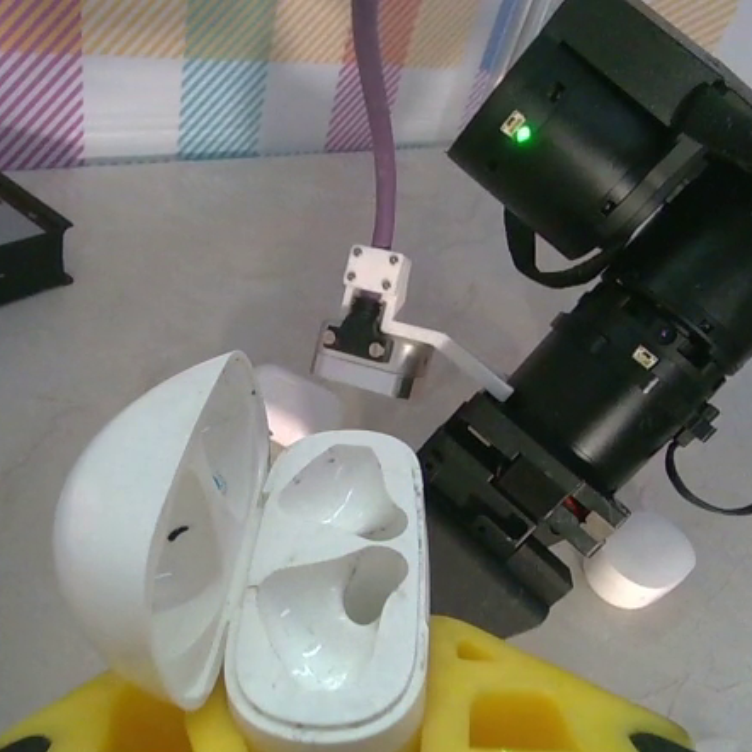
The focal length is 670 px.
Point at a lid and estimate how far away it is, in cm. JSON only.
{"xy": [155, 536], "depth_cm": 5.9}
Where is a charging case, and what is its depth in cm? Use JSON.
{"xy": [203, 560], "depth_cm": 6.9}
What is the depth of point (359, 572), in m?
0.075
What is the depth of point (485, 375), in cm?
23.6
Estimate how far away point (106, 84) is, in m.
0.540
